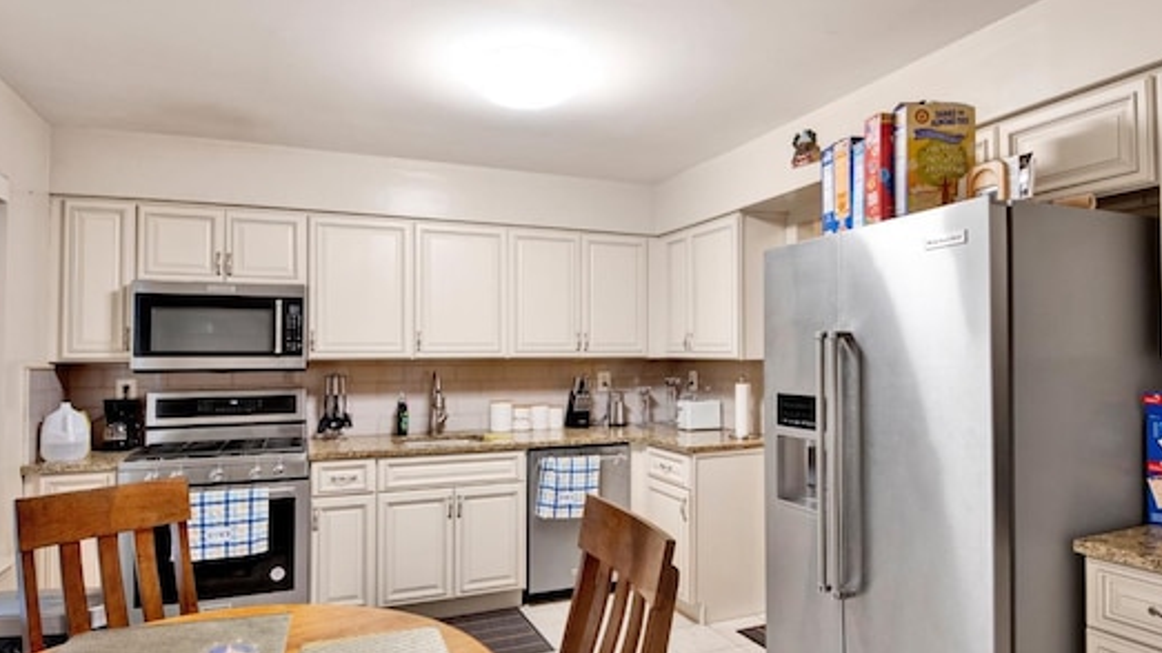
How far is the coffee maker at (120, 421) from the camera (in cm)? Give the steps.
Endpoints: (122, 398), (122, 451)
Physical span ≈ 25.3 cm
Span in pixels = 451 − 398 = 53 px
Focal length ≈ 710 px
Depth = focal length × physical span / span in pixels = 710 × 25.3 / 53 = 338.9 cm
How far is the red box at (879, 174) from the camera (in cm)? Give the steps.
Endpoints: (879, 112), (879, 221)
Physical span ≈ 33.3 cm
Span in pixels = 221 − 112 = 109 px
Depth = focal length × physical span / span in pixels = 710 × 33.3 / 109 = 216.9 cm
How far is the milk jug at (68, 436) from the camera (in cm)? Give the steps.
Endpoints: (64, 401), (64, 463)
Physical span ≈ 27.3 cm
Span in pixels = 463 − 401 = 62 px
Depth = focal length × physical span / span in pixels = 710 × 27.3 / 62 = 312.6 cm
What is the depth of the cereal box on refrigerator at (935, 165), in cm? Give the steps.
Endpoints: (935, 101), (935, 207)
Physical span ≈ 31.6 cm
Span in pixels = 207 − 101 = 106 px
Depth = focal length × physical span / span in pixels = 710 × 31.6 / 106 = 211.7 cm
